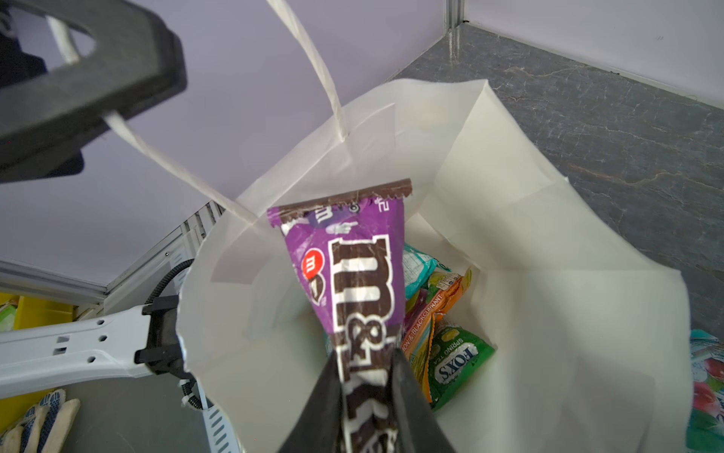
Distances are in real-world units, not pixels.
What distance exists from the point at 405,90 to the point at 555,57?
552mm

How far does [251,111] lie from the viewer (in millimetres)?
489

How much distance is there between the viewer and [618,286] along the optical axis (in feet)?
0.416

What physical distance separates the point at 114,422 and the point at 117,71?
0.590 metres

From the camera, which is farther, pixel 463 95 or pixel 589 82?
pixel 589 82

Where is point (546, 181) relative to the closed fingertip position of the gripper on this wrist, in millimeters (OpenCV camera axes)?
(94, -69, 36)

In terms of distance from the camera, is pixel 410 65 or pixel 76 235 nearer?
pixel 76 235

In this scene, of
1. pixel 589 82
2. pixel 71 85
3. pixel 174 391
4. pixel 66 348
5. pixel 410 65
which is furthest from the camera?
pixel 410 65

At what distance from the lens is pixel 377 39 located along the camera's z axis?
21.68 inches

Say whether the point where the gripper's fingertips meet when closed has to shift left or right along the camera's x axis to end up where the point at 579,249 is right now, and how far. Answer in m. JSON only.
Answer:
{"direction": "right", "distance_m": 0.119}

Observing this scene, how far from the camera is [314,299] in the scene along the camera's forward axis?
84 mm

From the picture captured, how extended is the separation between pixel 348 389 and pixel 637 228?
17.39 inches

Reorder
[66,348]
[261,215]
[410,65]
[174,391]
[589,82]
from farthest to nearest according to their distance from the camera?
[410,65]
[589,82]
[174,391]
[66,348]
[261,215]

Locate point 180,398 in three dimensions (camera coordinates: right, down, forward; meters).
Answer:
(-0.287, 0.259, 0.397)

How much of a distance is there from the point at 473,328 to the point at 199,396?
1.379 ft

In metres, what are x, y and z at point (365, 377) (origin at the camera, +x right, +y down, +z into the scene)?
(0.001, 0.043, 0.075)

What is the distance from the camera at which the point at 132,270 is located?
0.551 metres

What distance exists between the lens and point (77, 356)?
0.245 meters

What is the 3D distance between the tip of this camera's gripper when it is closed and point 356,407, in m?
0.022

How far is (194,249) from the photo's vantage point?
52.8 centimetres

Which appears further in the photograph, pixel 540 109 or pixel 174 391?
pixel 540 109

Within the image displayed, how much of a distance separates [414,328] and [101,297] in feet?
2.167

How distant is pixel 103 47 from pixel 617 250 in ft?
0.668

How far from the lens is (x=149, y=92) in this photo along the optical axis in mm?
70

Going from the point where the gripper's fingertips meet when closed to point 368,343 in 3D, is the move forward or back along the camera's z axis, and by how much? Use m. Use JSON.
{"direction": "back", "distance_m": 0.018}

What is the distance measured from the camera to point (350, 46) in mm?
524

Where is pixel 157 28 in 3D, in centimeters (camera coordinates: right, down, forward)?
(-5.6, -4.8, 6.8)
